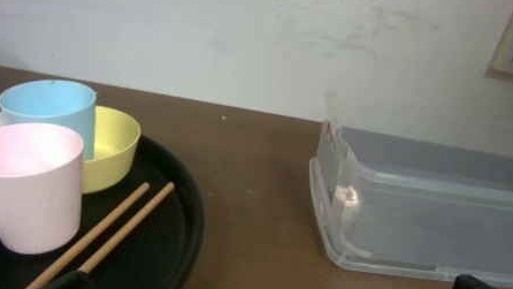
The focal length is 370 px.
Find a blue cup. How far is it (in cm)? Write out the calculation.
Location: (56, 103)
Opposite edges: (11, 87), (94, 127)
Apparent span = √((94 − 11)² + (127 − 87)²) = 92 px
Physical span ≈ 8.1 cm
Depth = focal length × physical span / apparent span = 370 × 8.1 / 92 = 32.6 cm
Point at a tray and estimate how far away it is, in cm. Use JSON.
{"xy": [140, 275], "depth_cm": 29.1}
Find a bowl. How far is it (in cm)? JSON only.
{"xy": [117, 127], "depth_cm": 41.4}
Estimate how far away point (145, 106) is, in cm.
56.6
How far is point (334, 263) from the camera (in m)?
0.35
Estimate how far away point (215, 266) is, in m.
0.32
